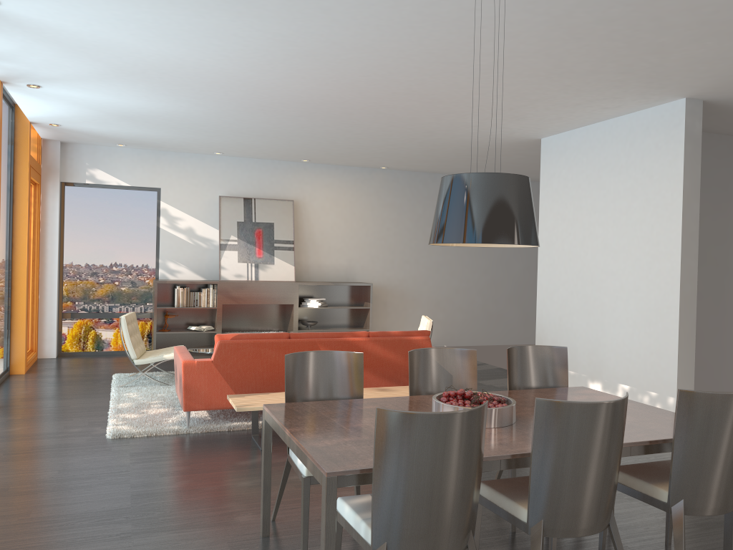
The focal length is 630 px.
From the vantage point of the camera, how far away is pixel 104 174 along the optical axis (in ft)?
31.3

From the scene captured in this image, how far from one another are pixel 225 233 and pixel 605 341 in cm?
584

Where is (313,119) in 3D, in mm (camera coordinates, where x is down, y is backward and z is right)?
(-1743, -7402, -614)

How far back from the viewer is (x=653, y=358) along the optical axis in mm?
6356

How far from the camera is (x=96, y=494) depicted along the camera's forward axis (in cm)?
399

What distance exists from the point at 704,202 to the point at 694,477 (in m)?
5.60

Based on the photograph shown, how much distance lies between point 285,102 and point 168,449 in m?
3.63

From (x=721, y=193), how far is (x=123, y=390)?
7.31 metres

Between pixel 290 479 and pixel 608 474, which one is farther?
pixel 290 479

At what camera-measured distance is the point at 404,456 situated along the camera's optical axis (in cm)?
230

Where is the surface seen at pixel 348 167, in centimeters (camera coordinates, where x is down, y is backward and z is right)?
(-174, -1090, -31)

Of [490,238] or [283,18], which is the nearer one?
[490,238]

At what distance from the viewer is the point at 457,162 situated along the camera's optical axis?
1018 centimetres

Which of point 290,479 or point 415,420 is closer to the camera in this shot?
point 415,420

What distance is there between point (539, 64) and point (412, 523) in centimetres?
403

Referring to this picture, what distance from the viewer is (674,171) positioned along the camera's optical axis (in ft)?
20.2

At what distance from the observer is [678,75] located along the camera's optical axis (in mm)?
5366

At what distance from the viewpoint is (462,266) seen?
1173cm

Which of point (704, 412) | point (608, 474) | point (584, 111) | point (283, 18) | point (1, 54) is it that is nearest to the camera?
point (608, 474)

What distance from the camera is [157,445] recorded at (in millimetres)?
5072

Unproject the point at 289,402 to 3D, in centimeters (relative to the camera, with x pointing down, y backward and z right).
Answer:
(74, -352, -43)

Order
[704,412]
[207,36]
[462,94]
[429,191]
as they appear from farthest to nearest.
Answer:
[429,191], [462,94], [207,36], [704,412]

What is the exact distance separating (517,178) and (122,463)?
345cm
